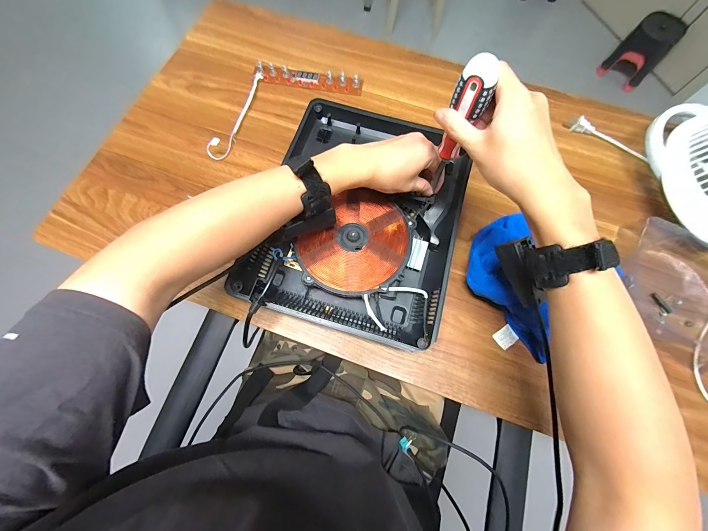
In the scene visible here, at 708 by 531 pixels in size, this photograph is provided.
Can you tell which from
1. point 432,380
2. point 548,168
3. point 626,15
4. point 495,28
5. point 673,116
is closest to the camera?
point 548,168

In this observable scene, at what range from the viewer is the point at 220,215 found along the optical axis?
0.27 metres

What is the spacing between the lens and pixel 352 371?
0.53 meters

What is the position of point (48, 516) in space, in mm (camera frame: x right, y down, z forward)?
(-188, 155, 184)

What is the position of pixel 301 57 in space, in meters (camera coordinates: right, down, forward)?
(-0.105, -0.419, 0.601)

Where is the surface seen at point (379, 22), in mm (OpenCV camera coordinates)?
(149, -1409, 1730)

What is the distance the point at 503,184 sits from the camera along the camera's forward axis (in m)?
0.28

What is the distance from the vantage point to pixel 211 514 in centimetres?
24.5

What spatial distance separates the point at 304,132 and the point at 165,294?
1.081 ft

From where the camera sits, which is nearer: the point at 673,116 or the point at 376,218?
the point at 376,218

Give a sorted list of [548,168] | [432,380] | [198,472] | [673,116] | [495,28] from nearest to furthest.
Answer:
1. [548,168]
2. [198,472]
3. [432,380]
4. [673,116]
5. [495,28]

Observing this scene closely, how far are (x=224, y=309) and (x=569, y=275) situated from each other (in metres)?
0.41

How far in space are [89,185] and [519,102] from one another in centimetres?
62.0

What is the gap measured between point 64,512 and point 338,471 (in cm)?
26.2

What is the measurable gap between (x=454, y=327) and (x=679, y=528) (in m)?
0.25

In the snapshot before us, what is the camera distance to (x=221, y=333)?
0.50 metres

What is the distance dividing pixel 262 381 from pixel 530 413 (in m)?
0.41

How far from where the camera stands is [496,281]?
39.2 centimetres

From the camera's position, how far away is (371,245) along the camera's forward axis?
40.6cm

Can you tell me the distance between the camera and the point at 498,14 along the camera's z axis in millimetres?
2068

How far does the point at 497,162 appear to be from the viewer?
27.4cm

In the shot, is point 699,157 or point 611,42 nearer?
point 699,157

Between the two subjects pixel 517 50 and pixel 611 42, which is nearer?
pixel 611 42
